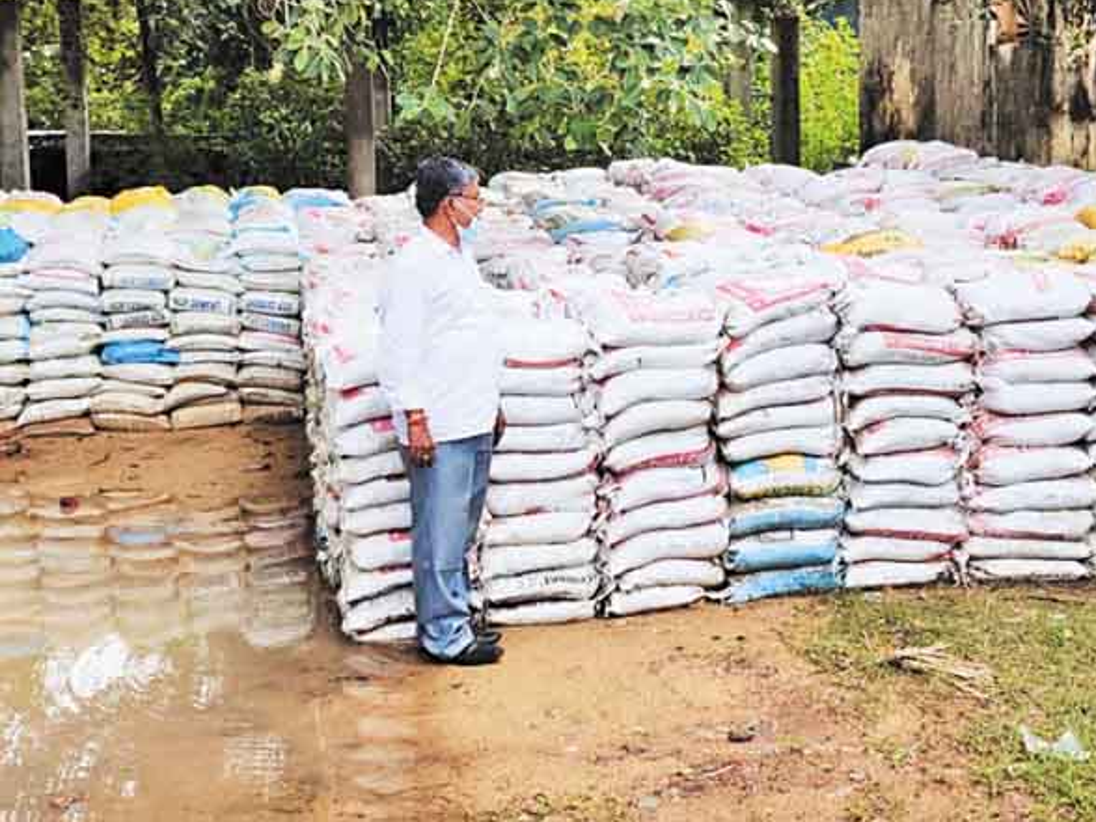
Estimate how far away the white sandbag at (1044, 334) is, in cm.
531.2
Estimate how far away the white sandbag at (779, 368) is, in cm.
518.8
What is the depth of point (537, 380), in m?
4.92
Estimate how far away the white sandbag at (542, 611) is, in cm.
496.5
